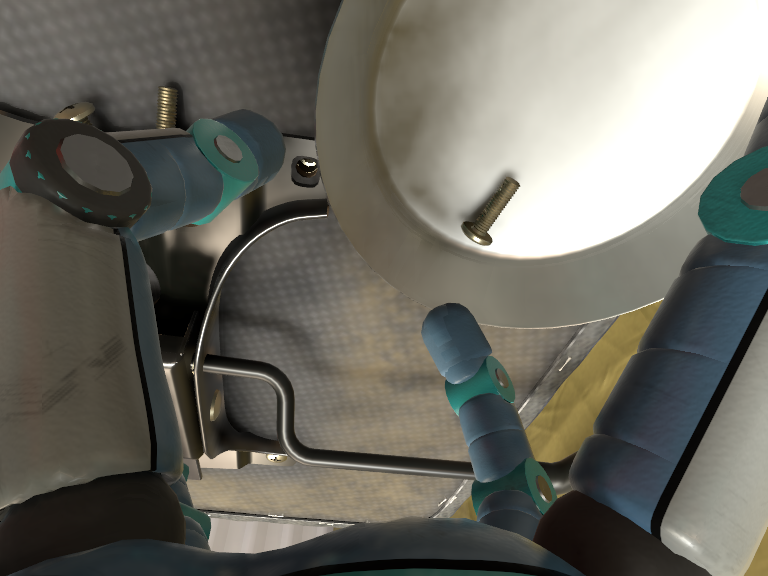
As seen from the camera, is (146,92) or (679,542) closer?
(679,542)

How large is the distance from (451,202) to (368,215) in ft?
0.111

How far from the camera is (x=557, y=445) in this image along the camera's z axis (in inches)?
34.63

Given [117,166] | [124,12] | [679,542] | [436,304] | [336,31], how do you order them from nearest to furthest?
1. [679,542]
2. [117,166]
3. [336,31]
4. [124,12]
5. [436,304]

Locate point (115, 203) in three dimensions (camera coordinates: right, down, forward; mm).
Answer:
(-32, -10, 60)

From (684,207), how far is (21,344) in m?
0.197

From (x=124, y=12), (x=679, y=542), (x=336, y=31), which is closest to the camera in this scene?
(x=679, y=542)

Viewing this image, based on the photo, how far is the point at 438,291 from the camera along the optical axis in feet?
0.610

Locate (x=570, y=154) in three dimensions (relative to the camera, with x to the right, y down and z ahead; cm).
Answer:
(6.4, -4.6, 17.1)

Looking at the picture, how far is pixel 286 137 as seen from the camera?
16.8 centimetres

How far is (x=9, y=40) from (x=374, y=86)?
0.365 feet

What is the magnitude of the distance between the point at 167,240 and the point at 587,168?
6.21 inches

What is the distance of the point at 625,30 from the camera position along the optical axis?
5.72 inches

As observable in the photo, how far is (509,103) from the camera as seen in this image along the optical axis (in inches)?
6.29

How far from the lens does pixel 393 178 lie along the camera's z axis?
178 mm

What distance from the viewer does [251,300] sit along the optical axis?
0.731ft

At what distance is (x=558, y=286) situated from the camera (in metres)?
0.194

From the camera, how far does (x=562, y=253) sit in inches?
7.79

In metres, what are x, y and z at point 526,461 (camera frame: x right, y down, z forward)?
(0.033, 0.040, 0.115)

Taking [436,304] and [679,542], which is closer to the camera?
[679,542]

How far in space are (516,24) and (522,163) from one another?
0.045 meters

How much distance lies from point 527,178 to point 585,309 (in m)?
0.054

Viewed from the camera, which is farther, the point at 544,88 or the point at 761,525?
the point at 544,88
